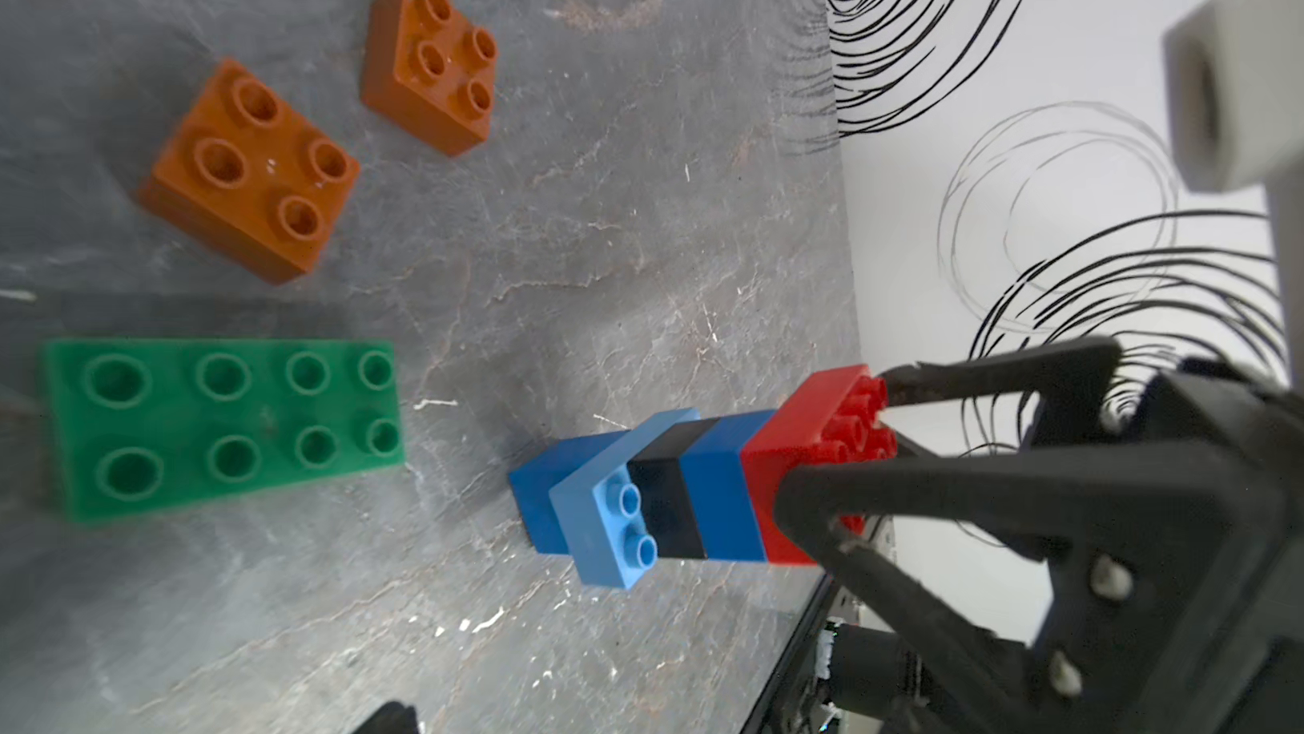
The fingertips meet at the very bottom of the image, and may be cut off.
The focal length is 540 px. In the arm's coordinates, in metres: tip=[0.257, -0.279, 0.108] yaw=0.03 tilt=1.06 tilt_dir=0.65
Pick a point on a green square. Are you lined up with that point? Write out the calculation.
Green square: at (183, 421)
Spot straight below the gripper: (355, 624)
Gap right in the image ≈ -0.046 m
Gap up in the image ≈ 0.050 m
Image right, in the arm's axes = (cos(yaw), sin(yaw)) = (cos(0.03), sin(0.03)) = (1.000, 0.030)
Image up, in the arm's axes = (-sin(yaw), cos(yaw)) = (-0.030, 1.000)
Move = gap right × image right + gap up × image up = -0.046 × (1.000, 0.030) + 0.050 × (-0.030, 1.000) = (-0.048, 0.049) m
Goal = tip + move = (0.257, -0.279) + (-0.048, 0.049) = (0.209, -0.230) m
Distance to move = √((-0.048)² + 0.049²) = 0.069 m
Lined up (within 0.02 m)? 0.069 ≥ 0.02, so no
